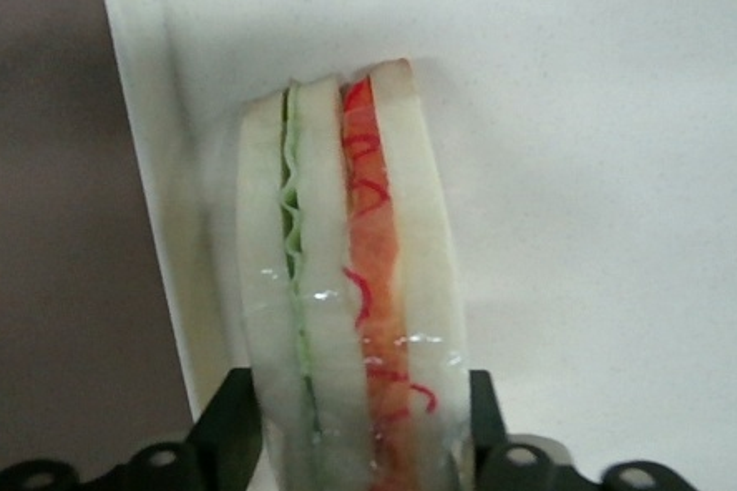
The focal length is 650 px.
How should I move — left/right, up/down — so the gripper aims at the sandwich located at x=349, y=266? [cm] Return JSON. Positive means right and down.

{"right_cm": -0.1, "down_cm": -4.1}

Relative to my gripper, is the cream tray located at x=674, y=118 on the left or the right? Return JSON.

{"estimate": "right"}

Up or down from the gripper's aim in the wrist cam: how far to the cream tray located at x=674, y=118? [cm] Return JSON. Positive means down.

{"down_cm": -6.9}

The cream tray located at x=674, y=118 — depth? [cm] Return JSON.

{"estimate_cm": 18.6}

